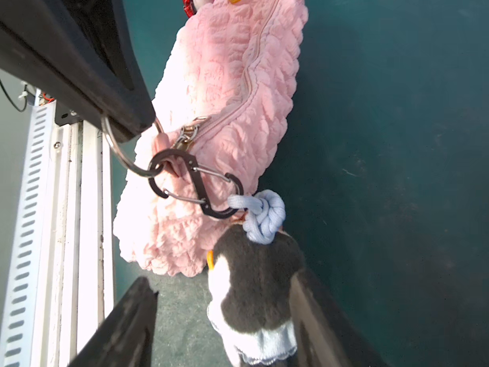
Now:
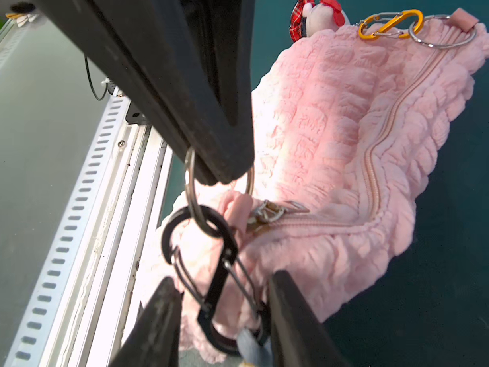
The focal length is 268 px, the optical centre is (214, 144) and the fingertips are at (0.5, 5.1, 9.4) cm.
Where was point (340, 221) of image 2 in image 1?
[229, 113]
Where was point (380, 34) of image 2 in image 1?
out of view
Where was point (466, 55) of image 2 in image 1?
out of view
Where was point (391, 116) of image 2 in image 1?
[257, 44]
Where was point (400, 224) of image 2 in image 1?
[264, 101]
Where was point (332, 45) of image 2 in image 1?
[212, 13]
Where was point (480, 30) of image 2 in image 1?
out of view
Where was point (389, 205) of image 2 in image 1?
[257, 92]
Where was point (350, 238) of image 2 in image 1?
[238, 119]
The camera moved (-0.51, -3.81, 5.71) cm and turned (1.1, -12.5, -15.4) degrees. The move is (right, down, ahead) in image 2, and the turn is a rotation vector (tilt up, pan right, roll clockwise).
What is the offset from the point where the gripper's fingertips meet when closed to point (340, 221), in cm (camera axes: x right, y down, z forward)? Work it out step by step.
In image 1: (229, 113)
Lens distortion: small, but non-square pixels can throw off triangulation
Depth by eye ≈ 12.6 cm
Right of the camera ≈ 5.9 cm
Down from the camera ≈ 3.4 cm
From the fingertips = (right, down, depth) - fingertips = (5.9, 3.4, 12.6) - (0.5, 5.1, 9.4) = (5.4, -1.7, 3.2) cm
Between the fingers? no
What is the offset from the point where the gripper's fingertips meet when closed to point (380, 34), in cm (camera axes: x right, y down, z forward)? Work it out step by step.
In image 1: out of view, so can't triangulate
Depth by eye ≈ 20.5 cm
Right of the camera ≈ 12.7 cm
Down from the camera ≈ -7.8 cm
From the fingertips = (right, down, depth) - fingertips = (12.7, -7.8, 20.5) - (0.5, 5.1, 9.4) = (12.2, -12.9, 11.1) cm
Between the fingers? no
